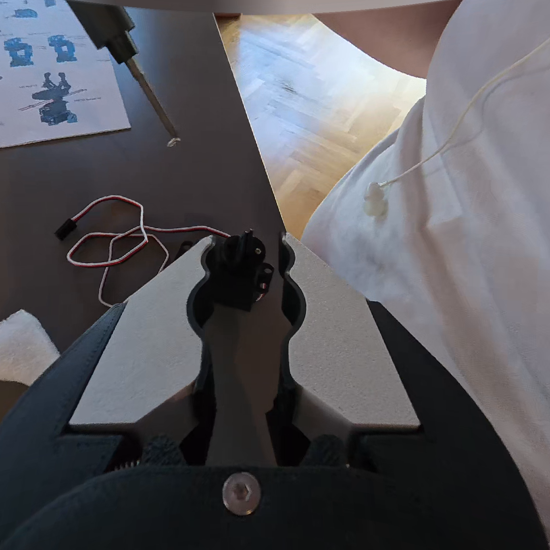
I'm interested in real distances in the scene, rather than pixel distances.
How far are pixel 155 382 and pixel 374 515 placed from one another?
4.8 cm

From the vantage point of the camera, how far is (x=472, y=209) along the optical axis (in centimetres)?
16.5

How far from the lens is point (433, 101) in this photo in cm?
19.6

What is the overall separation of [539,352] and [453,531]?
0.120 meters

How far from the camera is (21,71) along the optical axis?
0.279 metres

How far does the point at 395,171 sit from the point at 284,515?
20.2 centimetres

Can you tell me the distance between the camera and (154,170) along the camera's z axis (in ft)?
0.814

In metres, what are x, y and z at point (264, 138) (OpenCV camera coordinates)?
(-0.071, -0.798, 1.862)

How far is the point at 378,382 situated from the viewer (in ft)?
0.243

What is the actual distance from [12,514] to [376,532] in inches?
2.20

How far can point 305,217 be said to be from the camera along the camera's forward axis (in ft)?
5.309

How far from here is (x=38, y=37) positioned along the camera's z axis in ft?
1.012

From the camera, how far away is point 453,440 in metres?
0.064

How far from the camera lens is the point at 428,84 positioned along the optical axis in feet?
0.677

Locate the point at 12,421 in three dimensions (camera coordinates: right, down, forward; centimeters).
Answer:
(-5.2, 2.9, 6.1)

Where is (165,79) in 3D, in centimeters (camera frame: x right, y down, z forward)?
(-11.0, -19.4, 30.7)

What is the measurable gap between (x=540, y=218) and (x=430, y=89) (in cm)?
10.7
